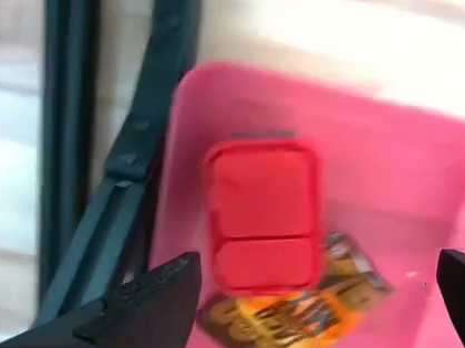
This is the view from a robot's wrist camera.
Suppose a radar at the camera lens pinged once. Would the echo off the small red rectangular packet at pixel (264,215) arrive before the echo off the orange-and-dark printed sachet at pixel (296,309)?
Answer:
yes
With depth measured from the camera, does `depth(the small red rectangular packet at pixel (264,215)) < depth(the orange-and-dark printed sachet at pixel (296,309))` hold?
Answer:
yes
